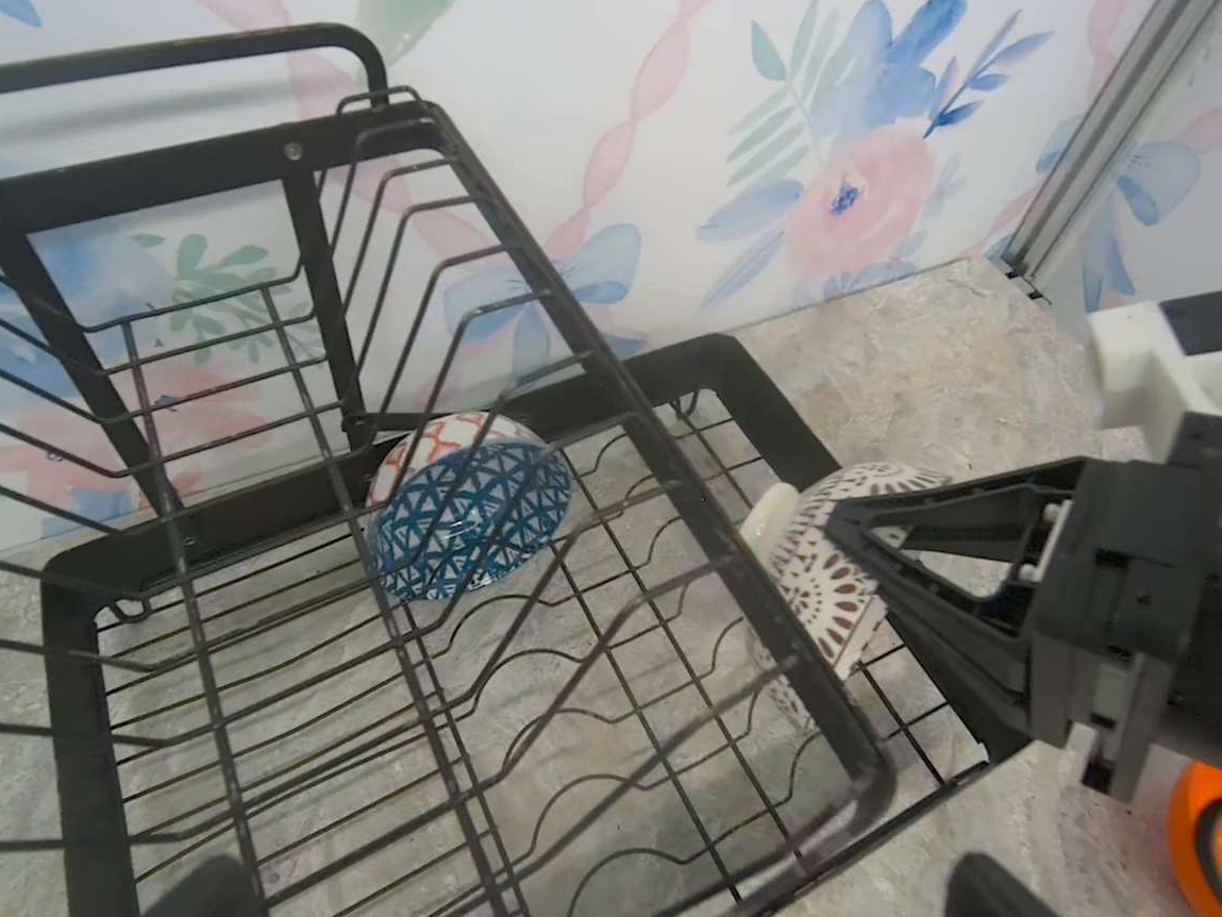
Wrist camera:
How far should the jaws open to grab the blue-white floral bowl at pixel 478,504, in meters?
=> Around 0.10 m.
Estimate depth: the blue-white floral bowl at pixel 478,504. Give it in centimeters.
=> Around 36 cm.
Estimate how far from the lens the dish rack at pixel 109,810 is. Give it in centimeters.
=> Around 31 cm.
